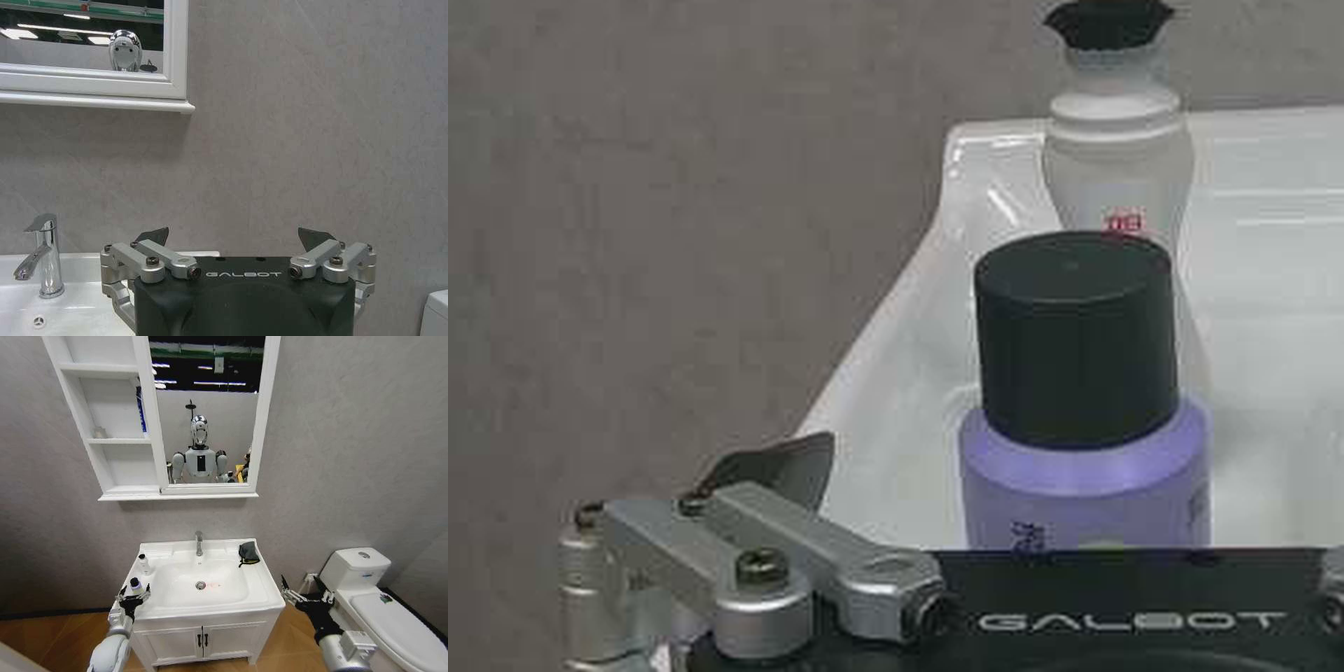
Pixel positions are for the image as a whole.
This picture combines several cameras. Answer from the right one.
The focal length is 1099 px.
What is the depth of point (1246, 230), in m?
0.46
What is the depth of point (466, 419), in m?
0.59
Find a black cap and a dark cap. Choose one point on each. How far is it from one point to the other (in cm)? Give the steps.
Black cap: at (1079, 407), depth ≈ 16.4 cm
Dark cap: at (1110, 23), depth ≈ 28.7 cm
Gap in the image plane ≈ 7.8 cm
Depth gap = 28.7 − 16.4 = 12.3 cm
Straight-line distance = √(gap in the image plane² + depth gap²) = √(7.8² + 12.3²) = 14.6 cm
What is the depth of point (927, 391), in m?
0.34
